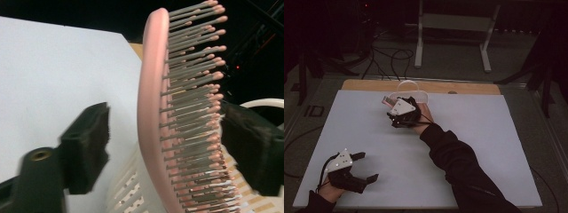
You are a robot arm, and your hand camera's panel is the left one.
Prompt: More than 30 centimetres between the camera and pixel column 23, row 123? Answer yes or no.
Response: no

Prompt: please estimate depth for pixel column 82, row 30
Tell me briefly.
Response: It's 36.1 centimetres away.

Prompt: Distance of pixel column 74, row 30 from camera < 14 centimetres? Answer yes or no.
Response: no

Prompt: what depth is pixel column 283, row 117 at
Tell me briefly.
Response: 133.7 centimetres.

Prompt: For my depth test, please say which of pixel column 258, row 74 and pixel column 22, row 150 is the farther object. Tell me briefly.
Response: Pixel column 258, row 74 is more distant.

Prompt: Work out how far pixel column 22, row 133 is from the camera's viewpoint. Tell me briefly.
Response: Maybe 18.9 centimetres.

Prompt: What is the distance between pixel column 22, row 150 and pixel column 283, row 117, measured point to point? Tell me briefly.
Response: roughly 160.8 centimetres

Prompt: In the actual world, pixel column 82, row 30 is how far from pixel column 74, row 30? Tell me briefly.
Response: Estimated: 1.9 centimetres.

